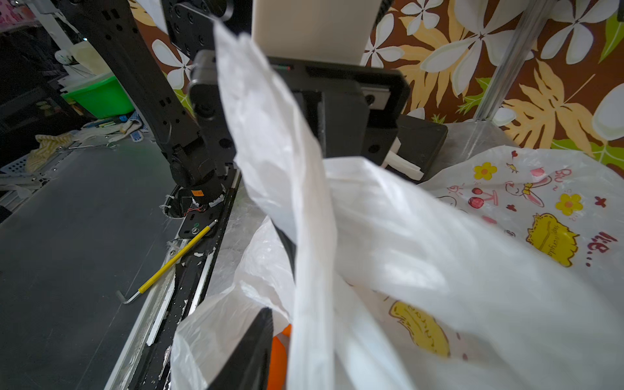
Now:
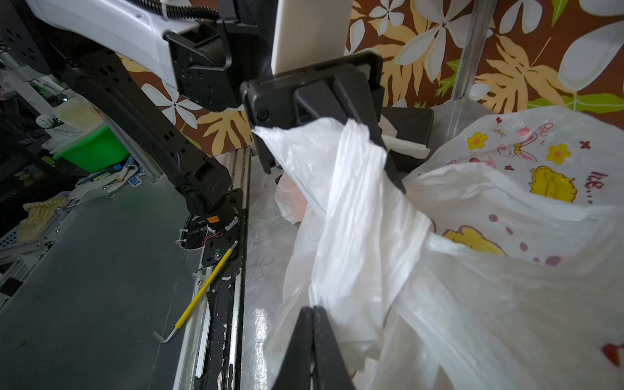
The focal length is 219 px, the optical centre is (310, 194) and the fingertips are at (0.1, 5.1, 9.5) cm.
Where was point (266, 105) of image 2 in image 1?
[212, 97]
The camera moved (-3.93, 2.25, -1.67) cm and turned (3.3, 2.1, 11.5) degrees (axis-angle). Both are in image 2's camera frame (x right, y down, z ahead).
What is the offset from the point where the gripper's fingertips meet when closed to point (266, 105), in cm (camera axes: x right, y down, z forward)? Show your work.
Same point in image 1: (212, 97)
Lens distortion: small
With the camera's turn undone = (212, 97) rotated by (-3.3, -2.1, -11.5) degrees = (188, 132)
Shift in x = 188 - 266 = -78 px
Pixels from centre = 188 - 310 = -122 px
Depth = (focal length * move right - pixels from centre * move ahead) / shift = (219 * (-3.93) - (-122) * (-1.67)) / (-78) = (-860.67 - 203.74) / (-78) = -1064.41 / (-78) = 13.6 cm
Right of the camera: about -2.8 cm
Down from the camera: about -5.2 cm
Offset = (right, down, depth) - fingertips = (-2.8, -5.2, 13.6) - (0.1, 5.1, 9.5) = (-2.9, -10.3, 4.1) cm
Is that point where the fingertips would close? no
